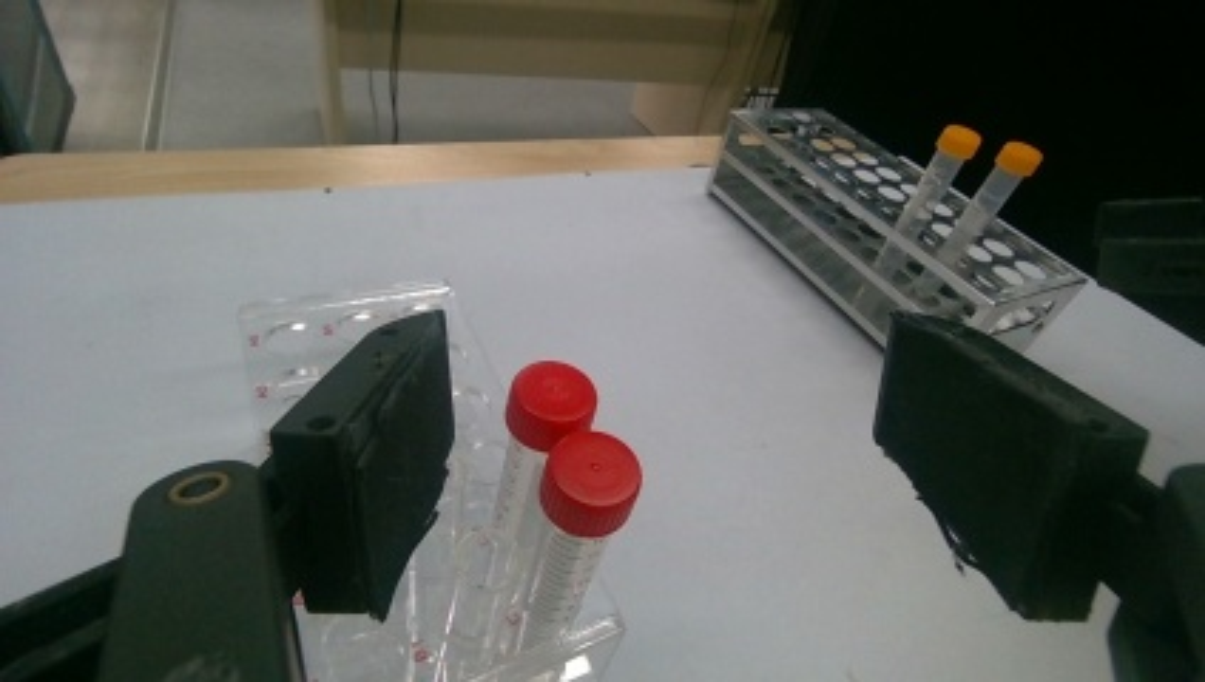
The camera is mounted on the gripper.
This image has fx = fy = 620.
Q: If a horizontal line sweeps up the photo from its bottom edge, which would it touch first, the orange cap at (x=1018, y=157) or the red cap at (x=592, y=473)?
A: The red cap
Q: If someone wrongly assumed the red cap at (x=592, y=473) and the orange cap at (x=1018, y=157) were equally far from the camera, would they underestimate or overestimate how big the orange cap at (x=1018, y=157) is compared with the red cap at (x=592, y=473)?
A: Underestimate
